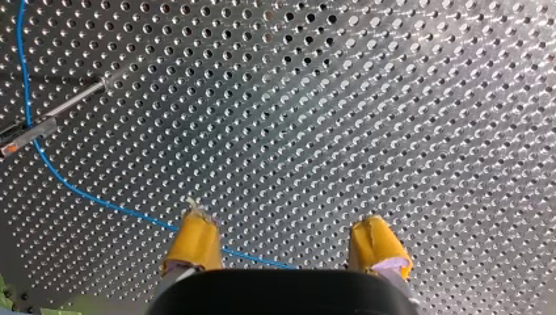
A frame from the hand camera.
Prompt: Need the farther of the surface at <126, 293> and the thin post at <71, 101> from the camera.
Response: The surface at <126, 293>

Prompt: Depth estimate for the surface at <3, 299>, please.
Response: Roughly 23.9 inches

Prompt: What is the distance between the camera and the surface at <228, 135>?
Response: Roughly 17.0 inches

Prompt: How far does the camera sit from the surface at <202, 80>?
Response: Roughly 16.1 inches

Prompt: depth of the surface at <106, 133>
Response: Roughly 17.7 inches

